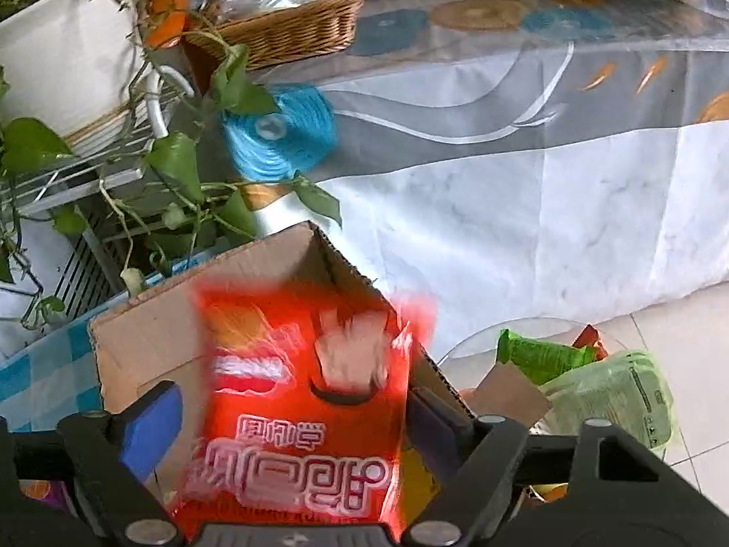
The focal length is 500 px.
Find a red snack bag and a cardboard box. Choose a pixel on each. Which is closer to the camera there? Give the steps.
Red snack bag: at (303, 426), depth ≈ 11.5 cm
Cardboard box: at (149, 340), depth ≈ 36.5 cm
Depths: 11.5 < 36.5
Closer to the camera: red snack bag
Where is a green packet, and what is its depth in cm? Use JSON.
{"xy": [542, 360], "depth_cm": 46.5}
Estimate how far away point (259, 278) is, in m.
0.376
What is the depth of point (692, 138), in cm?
40.4
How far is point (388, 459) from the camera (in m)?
0.111
